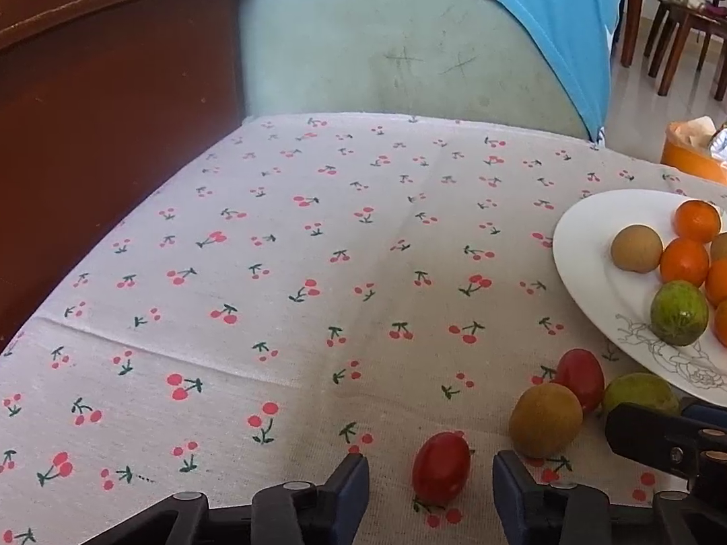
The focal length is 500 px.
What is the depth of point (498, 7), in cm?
32.0
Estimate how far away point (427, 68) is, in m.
0.368
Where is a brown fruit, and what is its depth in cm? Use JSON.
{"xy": [546, 420], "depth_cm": 17.6}
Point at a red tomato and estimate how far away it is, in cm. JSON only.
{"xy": [441, 468], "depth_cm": 16.3}
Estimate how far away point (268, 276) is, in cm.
24.5
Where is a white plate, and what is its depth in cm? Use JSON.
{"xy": [596, 241], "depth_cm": 28.0}
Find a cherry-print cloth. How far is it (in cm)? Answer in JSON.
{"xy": [273, 295], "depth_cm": 23.5}
